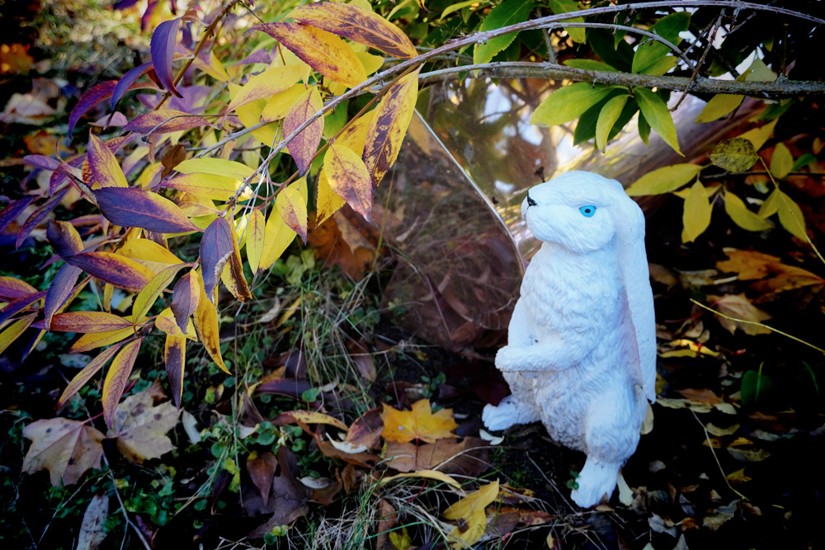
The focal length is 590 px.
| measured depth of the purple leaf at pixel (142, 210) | 0.381 m |
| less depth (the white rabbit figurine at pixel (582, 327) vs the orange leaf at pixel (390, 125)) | The orange leaf |
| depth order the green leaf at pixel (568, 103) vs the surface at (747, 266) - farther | The surface at (747, 266) |
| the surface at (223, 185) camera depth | 0.425 m |
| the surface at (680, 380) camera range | 0.723 m |
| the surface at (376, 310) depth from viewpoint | 0.796 m |
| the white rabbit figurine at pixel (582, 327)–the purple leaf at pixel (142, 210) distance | 0.385 m |
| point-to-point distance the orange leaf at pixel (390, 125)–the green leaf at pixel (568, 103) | 0.203 m |
